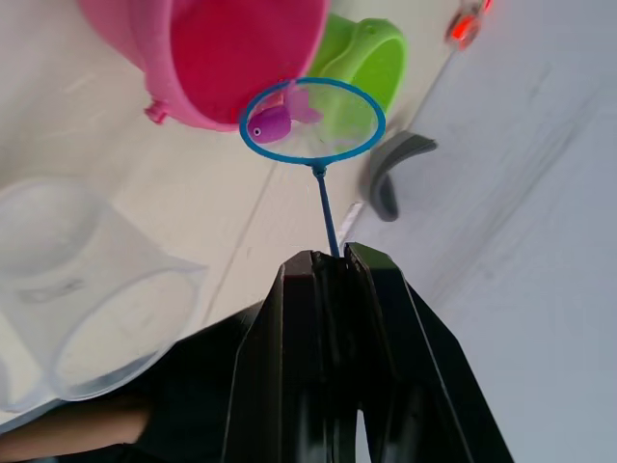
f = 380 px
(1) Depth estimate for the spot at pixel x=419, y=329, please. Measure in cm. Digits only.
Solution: 6.4
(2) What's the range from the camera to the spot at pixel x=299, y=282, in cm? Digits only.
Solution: 7.1
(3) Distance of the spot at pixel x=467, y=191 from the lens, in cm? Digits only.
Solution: 69.6
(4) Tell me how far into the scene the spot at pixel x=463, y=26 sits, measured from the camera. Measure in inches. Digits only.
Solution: 21.1
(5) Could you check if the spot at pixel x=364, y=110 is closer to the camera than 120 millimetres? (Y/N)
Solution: N
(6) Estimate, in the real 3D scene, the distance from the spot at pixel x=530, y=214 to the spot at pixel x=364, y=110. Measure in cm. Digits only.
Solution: 57.0
